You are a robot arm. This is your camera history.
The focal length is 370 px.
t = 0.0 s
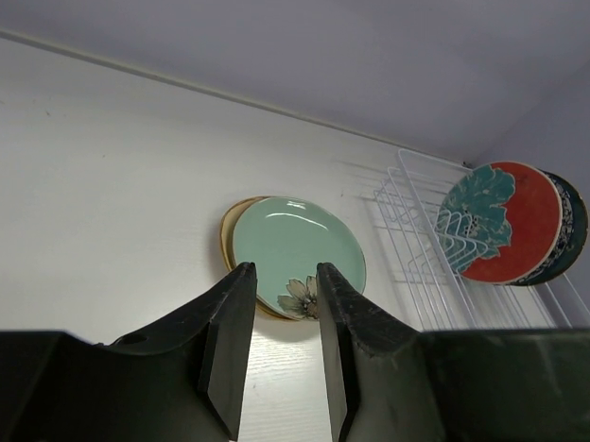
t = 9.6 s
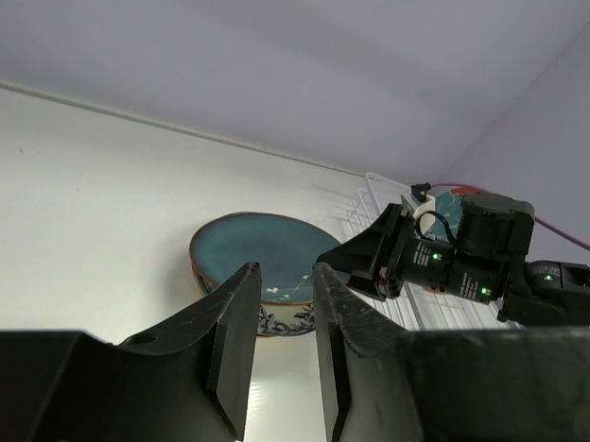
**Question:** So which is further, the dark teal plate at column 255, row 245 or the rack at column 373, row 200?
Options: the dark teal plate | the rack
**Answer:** the rack

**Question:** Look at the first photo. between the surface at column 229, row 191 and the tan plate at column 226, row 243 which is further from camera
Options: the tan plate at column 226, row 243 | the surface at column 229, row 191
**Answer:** the surface at column 229, row 191

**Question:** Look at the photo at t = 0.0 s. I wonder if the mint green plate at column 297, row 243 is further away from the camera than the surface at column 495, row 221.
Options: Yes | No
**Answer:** No

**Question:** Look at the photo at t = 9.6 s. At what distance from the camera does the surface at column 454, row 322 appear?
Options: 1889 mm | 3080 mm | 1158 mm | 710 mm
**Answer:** 710 mm

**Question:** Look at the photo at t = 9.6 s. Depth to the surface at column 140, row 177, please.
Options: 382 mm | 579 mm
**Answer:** 579 mm

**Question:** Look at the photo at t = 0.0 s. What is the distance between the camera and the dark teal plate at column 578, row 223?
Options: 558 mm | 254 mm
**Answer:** 558 mm

